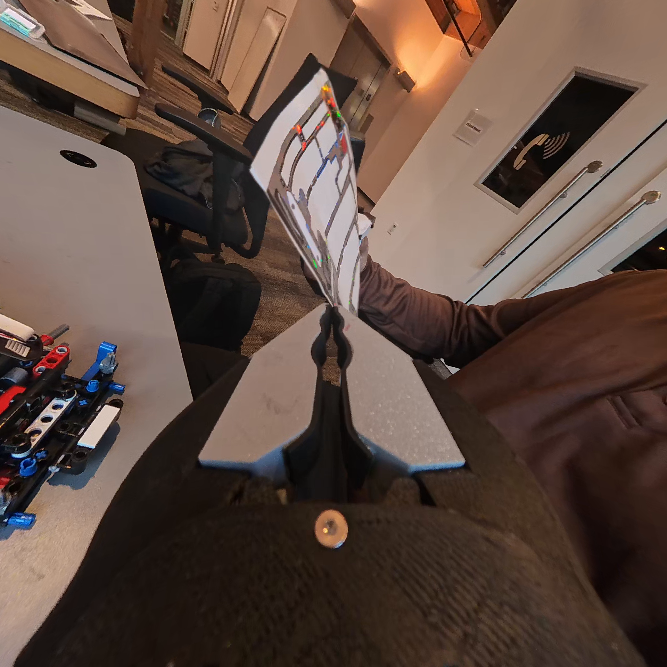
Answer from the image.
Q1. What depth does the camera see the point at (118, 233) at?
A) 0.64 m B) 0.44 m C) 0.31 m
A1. C

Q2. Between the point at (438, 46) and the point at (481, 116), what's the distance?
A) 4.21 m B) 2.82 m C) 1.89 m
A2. A

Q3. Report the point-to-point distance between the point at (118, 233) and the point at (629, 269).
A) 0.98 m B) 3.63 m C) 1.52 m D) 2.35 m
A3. D

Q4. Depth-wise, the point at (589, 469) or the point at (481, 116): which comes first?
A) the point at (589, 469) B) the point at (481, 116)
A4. A

